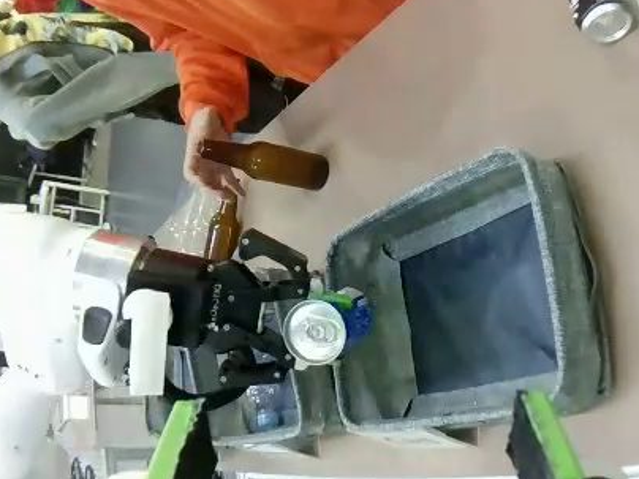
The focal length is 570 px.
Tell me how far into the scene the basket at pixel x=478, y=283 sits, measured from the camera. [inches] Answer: About 22.3 in
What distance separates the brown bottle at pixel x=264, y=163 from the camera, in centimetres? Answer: About 77.7 cm
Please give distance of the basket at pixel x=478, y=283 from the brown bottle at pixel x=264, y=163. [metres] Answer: About 0.351 m
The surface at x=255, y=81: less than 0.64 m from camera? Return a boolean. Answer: False
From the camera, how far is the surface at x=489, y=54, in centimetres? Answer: About 59.1 cm
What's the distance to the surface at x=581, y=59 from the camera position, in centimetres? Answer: About 49.1 cm
